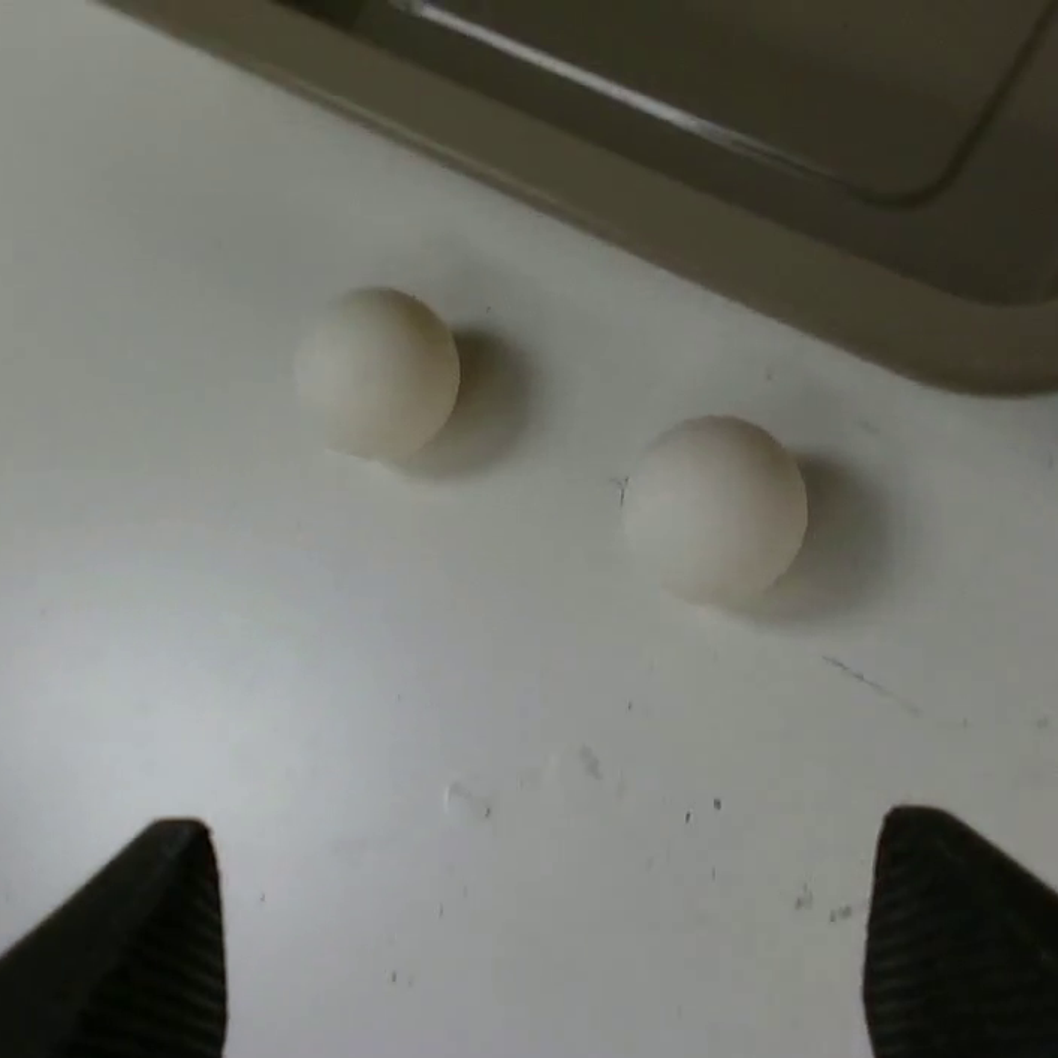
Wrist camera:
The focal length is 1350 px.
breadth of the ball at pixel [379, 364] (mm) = 38
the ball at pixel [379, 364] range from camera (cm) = 31
